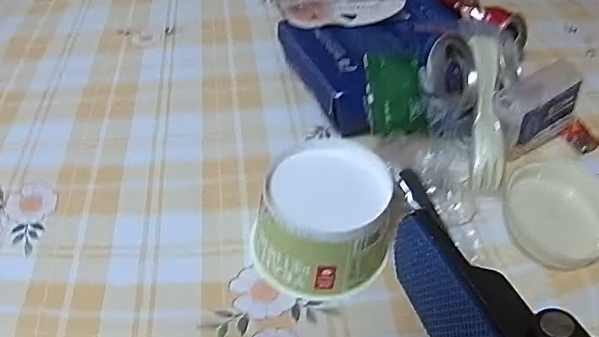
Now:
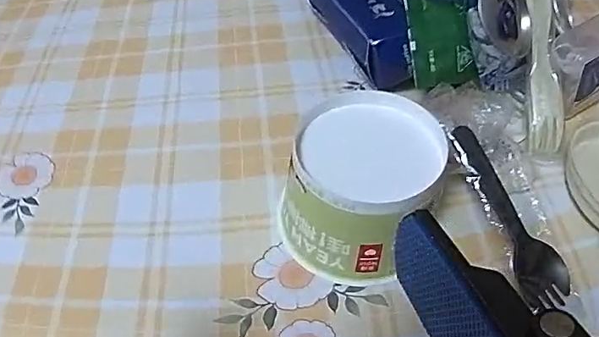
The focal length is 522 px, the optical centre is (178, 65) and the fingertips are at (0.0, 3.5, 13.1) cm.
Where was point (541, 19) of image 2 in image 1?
[487, 74]
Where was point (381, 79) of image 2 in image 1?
[344, 125]
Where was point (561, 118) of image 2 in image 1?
[501, 160]
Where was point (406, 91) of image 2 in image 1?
[364, 136]
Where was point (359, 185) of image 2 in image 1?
[318, 218]
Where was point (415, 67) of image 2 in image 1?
[372, 117]
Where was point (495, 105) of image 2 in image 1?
[438, 150]
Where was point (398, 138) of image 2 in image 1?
[351, 178]
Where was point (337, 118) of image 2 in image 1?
[301, 162]
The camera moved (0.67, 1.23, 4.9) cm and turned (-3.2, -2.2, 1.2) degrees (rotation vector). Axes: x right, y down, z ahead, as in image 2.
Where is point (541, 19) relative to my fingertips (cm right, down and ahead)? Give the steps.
Match in image 1: (487, 74)
Lens distortion: too large to triangulate
Estimated depth ≈ 26.3 cm
Right of the camera ≈ 22.4 cm
Down from the camera ≈ -2.8 cm
From the fingertips = (right, down, depth) − fingertips = (22.4, -2.8, 26.3) − (0.0, 3.5, 13.1) = (22.4, -6.3, 13.2) cm
Would the fingertips close on that exact spot? no
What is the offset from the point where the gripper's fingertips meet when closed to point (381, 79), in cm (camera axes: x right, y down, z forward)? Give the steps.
Match in image 1: (344, 125)
Lens distortion: too large to triangulate
Estimated depth ≈ 30.3 cm
Right of the camera ≈ 12.5 cm
Down from the camera ≈ 0.8 cm
From the fingertips = (right, down, depth) − fingertips = (12.5, 0.8, 30.3) − (0.0, 3.5, 13.1) = (12.5, -2.7, 17.2) cm
Would the fingertips close on that exact spot? no
